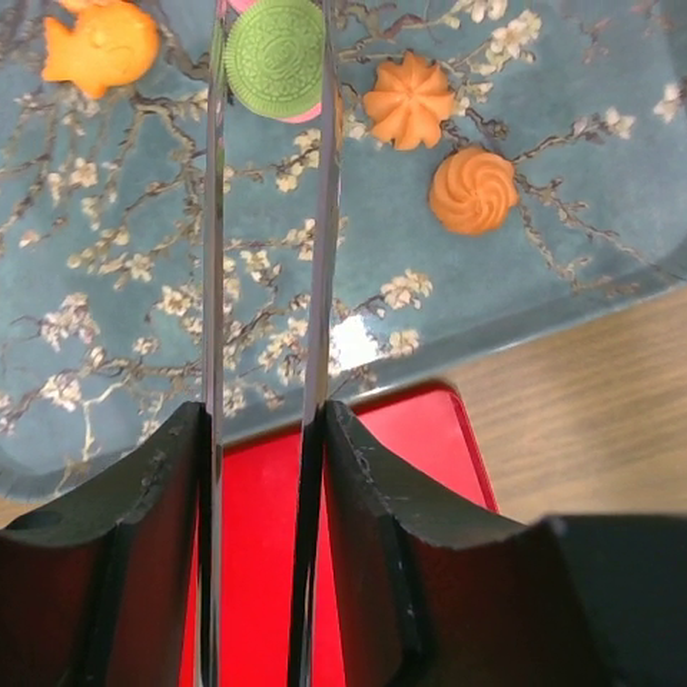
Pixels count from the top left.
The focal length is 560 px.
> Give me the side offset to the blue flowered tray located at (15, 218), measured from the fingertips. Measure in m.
It comes to 0.141 metres to the left.
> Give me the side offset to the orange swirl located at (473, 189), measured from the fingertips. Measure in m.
It comes to 0.100 metres to the right.
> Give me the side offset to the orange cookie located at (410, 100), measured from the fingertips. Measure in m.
It comes to 0.068 metres to the right.
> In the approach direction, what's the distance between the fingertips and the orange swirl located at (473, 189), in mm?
146 millimetres.
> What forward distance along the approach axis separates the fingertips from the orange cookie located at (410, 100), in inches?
6.8 inches ahead.
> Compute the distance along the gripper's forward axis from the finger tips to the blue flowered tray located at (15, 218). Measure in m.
I'd say 0.176 metres.
